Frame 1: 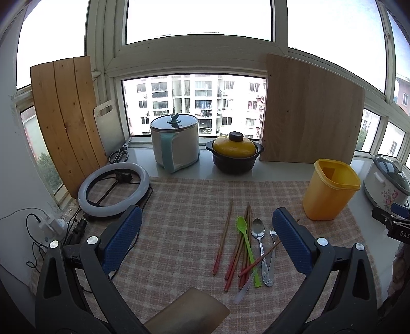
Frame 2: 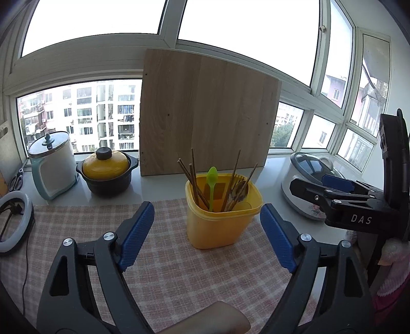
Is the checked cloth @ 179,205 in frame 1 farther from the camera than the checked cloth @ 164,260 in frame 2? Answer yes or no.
Yes
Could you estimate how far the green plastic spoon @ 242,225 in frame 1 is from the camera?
About 33.6 centimetres
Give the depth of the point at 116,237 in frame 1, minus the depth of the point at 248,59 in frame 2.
-47.4 centimetres
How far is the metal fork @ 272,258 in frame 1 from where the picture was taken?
About 26.9 centimetres
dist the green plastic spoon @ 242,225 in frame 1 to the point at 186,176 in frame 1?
About 24.9 centimetres
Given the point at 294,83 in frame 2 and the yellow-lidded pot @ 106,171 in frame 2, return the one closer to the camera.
The yellow-lidded pot @ 106,171 in frame 2
